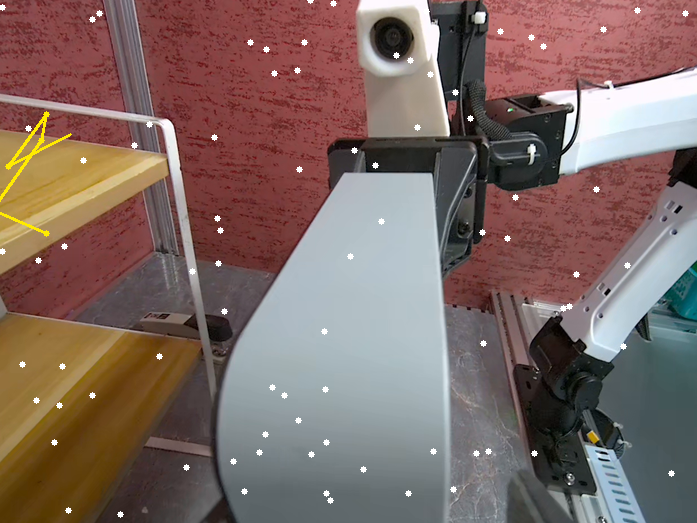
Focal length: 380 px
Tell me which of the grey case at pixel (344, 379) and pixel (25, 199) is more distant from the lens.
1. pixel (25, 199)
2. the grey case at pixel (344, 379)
1. pixel (25, 199)
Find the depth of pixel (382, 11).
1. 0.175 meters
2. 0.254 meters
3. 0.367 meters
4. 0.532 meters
1. 0.175 meters
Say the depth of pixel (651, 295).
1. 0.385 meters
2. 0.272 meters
1. 0.385 meters
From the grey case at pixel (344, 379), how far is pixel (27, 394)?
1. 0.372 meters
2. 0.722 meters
1. 0.372 meters
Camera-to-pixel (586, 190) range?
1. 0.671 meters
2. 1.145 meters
1. 0.671 meters
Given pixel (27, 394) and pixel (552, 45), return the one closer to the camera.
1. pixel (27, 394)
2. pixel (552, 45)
1. pixel (27, 394)
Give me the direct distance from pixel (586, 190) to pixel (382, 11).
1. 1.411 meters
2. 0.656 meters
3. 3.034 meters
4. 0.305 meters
2. 0.656 meters
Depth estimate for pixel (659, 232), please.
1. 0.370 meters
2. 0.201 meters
1. 0.370 meters
